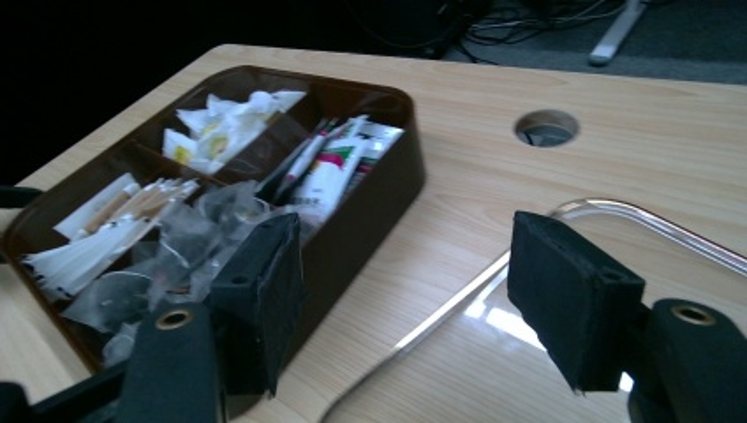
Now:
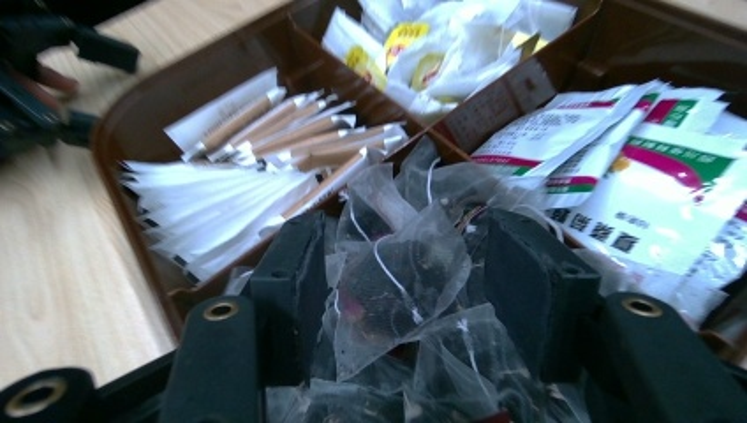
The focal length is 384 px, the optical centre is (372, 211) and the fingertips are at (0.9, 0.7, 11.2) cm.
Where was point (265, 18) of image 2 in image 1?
[117, 144]
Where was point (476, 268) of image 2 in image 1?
[225, 236]
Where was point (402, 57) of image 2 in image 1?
[200, 144]
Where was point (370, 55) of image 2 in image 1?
[187, 149]
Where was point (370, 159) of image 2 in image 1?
[176, 202]
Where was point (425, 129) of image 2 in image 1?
[209, 179]
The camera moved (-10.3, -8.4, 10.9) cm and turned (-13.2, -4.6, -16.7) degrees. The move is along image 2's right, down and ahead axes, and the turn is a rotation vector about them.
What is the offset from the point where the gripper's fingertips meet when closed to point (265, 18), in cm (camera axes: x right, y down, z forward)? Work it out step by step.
In image 1: (117, 144)
Lens distortion: small
With the camera's turn undone = (117, 144) rotated by (13.2, 4.6, 16.7) degrees = (182, -18)
Shift in x = 182 − 265 = -83 px
Pixels from centre = 182 − 372 = -190 px
Depth = (focal length × move right − pixels from centre × move ahead) ÷ shift = (384 × (-10.3) − (-190) × 10.9) ÷ (-83) = (-3955.2 − (-2071)) ÷ (-83) = -1884.2 ÷ (-83) = 22.7 cm
Right of the camera = (x − centre x) × depth ÷ focal length = (265 − 372) × 22.7 ÷ 384 = -6.3 cm
Down from the camera = (y − centre y) × depth ÷ focal length = (18 − 211) × 22.7 ÷ 384 = -11.4 cm
Offset = (right, down, depth) − fingertips = (-6.3, -11.4, 22.7) − (0.9, 0.7, 11.2) = (-7.2, -12.1, 11.5) cm
Would the fingertips close on that exact spot? no
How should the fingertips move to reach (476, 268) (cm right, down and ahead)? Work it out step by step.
In image 1: (225, 236)
Lens distortion: small
With the camera's turn undone = (225, 236) rotated by (13.2, 4.6, 16.7) degrees = (268, 110)
Shift in x = 268 − 476 = -208 px
Pixels from centre = 268 − 372 = -104 px
Depth = (focal length × move right − pixels from centre × move ahead) ÷ shift = (384 × (-10.3) − (-104) × 10.9) ÷ (-208) = (-3955.2 − (-1133.6)) ÷ (-208) = -2821.6 ÷ (-208) = 13.6 cm
Right of the camera = (x − centre x) × depth ÷ focal length = (476 − 372) × 13.6 ÷ 384 = 3.7 cm
Down from the camera = (y − centre y) × depth ÷ focal length = (268 − 211) × 13.6 ÷ 384 = 2.0 cm
Offset = (right, down, depth) − fingertips = (3.7, 2.0, 13.6) − (0.9, 0.7, 11.2) = (2.8, 1.3, 2.4) cm
Would the fingertips close on that exact spot? no
